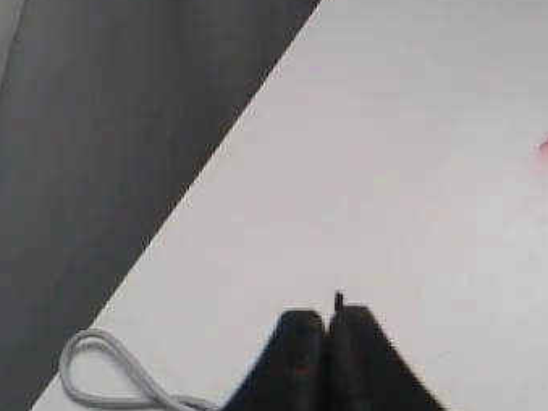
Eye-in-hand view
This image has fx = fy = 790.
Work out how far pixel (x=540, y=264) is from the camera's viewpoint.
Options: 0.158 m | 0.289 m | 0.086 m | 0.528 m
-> 0.528 m
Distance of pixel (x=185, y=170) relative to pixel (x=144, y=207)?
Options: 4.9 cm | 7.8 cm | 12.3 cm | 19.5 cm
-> 7.8 cm
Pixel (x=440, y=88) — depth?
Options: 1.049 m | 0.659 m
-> 0.659 m
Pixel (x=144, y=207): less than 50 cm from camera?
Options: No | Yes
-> No
